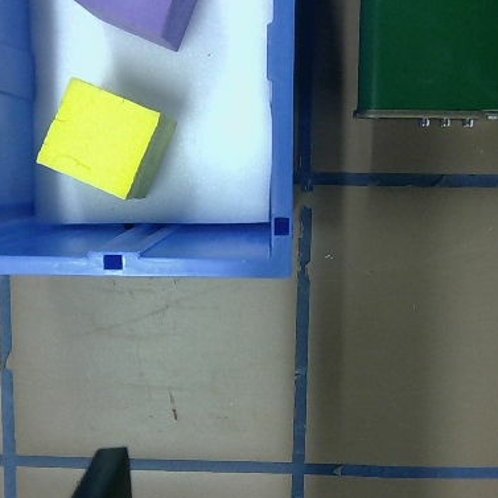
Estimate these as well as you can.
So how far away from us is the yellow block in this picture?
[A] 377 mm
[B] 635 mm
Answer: [A]
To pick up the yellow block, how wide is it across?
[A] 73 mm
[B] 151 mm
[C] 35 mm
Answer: [A]
